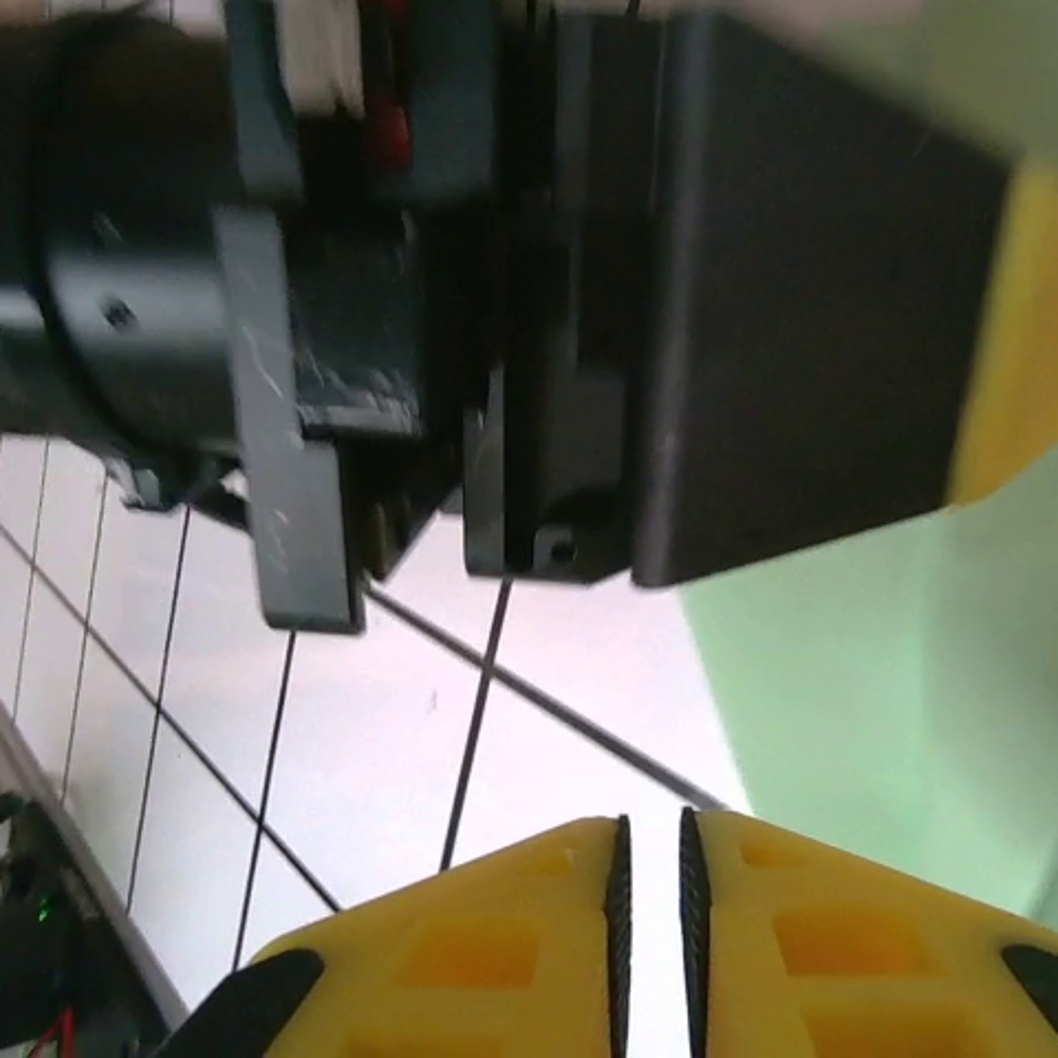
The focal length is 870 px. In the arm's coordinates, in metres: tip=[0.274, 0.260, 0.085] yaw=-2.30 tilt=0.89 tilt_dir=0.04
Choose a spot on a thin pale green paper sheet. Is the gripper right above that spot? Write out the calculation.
Thin pale green paper sheet: pixel (926, 682)
Spot straight below the gripper: (935, 775)
Gap right in the picture ~ -0.001 m
Gap up in the picture ~ 0.016 m
Picture right, in the arm's axes = (cos(yaw), sin(yaw)) = (cos(-2.30), sin(-2.30)) = (-0.666, -0.746)
Picture up, in the arm's axes = (-sin(yaw), cos(yaw)) = (0.746, -0.666)
Move = gap right * picture right + gap up * picture up = -0.001 * (-0.666, -0.746) + 0.016 * (0.746, -0.666) = (0.013, -0.010) m
Goal = tip + move = (0.274, 0.260) + (0.013, -0.010) = (0.287, 0.250) m
Distance to move = sqrt(0.013**2 + (-0.010)**2) = 0.016 m
Lined up (within 0.02 m)? 0.016 < 0.02, so yes
